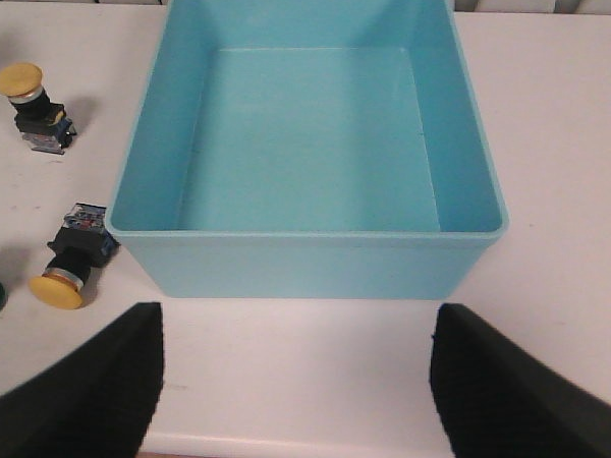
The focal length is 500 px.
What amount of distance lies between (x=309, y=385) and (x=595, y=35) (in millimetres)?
494

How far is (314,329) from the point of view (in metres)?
0.36

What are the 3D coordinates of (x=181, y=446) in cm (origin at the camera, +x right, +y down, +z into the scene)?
(-8.0, 14.0, 32.6)

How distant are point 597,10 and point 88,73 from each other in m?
0.57

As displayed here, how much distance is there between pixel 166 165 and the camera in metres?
0.39

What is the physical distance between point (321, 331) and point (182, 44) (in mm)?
275

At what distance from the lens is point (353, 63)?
1.703 feet

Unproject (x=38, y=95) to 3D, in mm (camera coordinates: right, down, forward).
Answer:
(-225, -113, 421)

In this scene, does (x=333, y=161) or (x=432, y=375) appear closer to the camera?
(x=432, y=375)

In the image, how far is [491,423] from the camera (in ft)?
0.29

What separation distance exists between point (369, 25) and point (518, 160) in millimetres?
203

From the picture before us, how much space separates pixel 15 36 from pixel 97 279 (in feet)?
1.18

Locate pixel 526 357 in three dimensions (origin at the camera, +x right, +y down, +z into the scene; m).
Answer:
(0.040, 0.023, 0.092)

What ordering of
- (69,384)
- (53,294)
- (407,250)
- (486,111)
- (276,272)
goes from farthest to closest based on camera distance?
(486,111) → (53,294) → (276,272) → (407,250) → (69,384)

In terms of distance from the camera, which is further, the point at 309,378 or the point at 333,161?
the point at 333,161

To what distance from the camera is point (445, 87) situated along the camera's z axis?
40.1 centimetres

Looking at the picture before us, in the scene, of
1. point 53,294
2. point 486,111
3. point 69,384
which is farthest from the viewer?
point 486,111

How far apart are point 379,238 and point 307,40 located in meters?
0.32

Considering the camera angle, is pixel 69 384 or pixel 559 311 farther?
pixel 559 311

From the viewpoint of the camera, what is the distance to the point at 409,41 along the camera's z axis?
0.52 meters

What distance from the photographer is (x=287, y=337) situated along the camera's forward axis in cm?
35.8

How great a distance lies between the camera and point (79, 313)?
1.229 feet

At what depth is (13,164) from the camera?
462 millimetres
